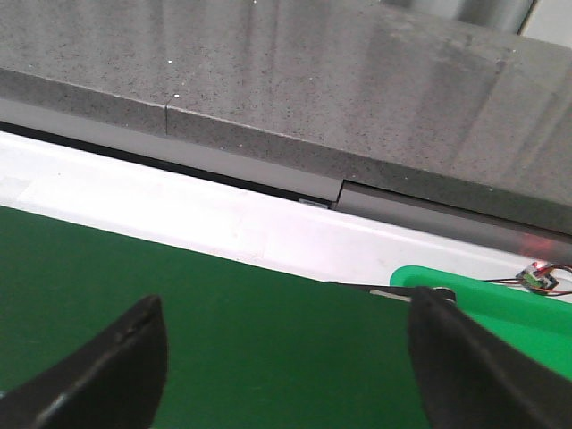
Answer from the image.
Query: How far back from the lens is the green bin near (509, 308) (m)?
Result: ~0.463 meters
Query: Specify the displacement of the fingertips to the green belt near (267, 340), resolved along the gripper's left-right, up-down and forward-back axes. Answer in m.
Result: 0.016 meters left, 0.141 meters down, 0.176 meters forward
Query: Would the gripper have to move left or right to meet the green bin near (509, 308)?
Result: Right
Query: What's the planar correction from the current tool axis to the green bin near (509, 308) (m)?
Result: 0.231 meters right, 0.194 meters down
